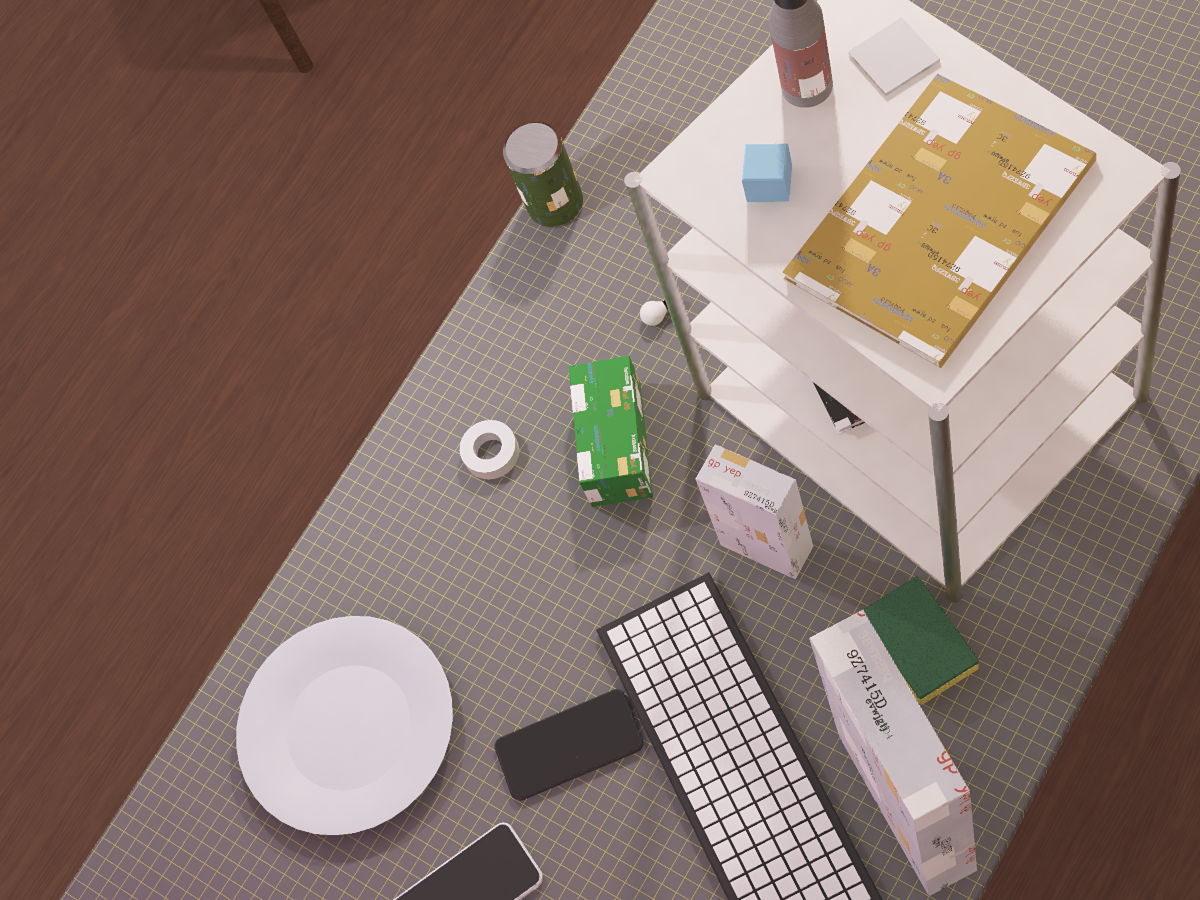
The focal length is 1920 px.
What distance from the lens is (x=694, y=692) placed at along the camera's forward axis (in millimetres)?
1906

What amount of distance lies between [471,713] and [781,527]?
1.264 ft

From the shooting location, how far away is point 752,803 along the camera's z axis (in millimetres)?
1852

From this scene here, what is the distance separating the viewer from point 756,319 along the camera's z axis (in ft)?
5.76

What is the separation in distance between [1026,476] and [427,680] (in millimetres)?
644

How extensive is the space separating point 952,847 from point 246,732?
0.74m

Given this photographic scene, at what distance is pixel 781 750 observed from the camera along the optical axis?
1.86m

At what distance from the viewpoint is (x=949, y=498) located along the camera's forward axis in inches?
65.74

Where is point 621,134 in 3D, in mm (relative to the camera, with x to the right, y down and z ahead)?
(25, -364, 2216)

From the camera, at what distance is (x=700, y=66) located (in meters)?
2.23

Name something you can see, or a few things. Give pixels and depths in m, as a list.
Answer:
- sponge [921,640]: 1.874 m
- bulb [653,312]: 2.083 m

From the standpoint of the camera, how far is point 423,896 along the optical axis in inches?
74.19

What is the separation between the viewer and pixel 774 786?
6.076ft

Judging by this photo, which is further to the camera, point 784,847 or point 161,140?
point 161,140

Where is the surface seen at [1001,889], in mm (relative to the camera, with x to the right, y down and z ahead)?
(546, 598, 2611)

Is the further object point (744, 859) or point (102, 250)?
point (102, 250)

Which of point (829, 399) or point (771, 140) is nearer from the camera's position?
point (771, 140)

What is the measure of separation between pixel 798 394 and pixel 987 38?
565mm
